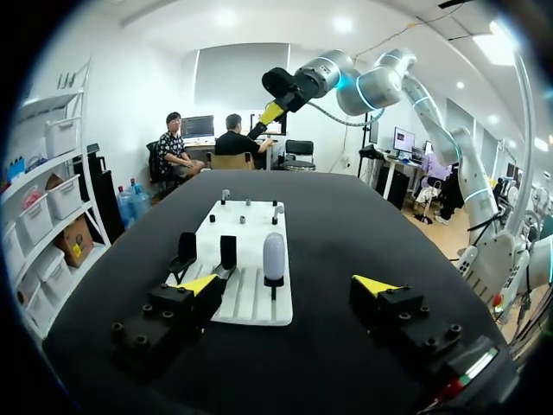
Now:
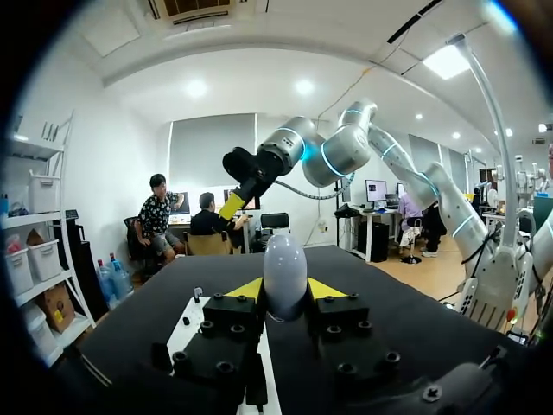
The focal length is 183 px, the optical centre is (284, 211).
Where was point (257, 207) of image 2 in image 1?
[282, 133]
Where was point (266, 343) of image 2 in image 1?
[285, 242]
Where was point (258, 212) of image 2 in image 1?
[284, 138]
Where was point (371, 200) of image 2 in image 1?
[398, 148]
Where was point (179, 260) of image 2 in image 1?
[205, 173]
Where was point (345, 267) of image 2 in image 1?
[363, 195]
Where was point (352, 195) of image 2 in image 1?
[380, 139]
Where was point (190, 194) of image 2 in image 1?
[215, 117]
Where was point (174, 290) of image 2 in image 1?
[200, 196]
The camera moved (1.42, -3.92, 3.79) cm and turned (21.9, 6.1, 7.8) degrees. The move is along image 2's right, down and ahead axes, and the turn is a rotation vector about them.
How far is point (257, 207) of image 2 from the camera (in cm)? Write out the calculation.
In image 1: (282, 133)
Lens distortion: small
Corrected for the turn = (282, 133) rotated by (-21.9, -6.1, -7.8) degrees = (258, 209)
Disparity in y = 209 - 207 = 2 px, too small to triangulate
Depth: about 267.9 cm
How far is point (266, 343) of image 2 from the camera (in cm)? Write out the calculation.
In image 1: (285, 242)
Lens distortion: too large to triangulate
Depth: about 21.4 cm
